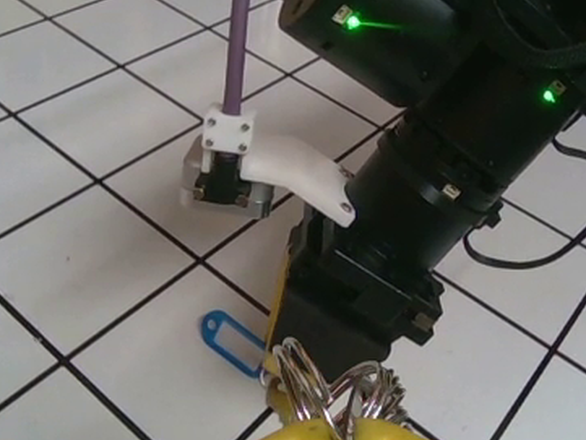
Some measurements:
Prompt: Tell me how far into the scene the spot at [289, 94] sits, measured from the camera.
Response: roughly 538 millimeters

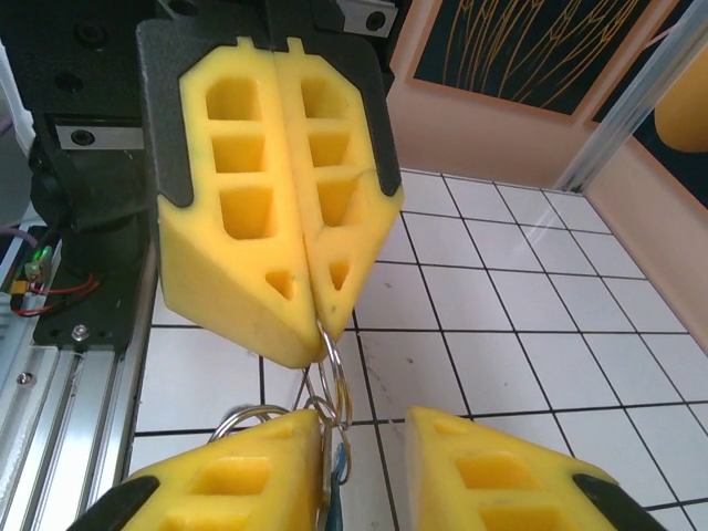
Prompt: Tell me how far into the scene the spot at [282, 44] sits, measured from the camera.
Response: roughly 94 millimeters

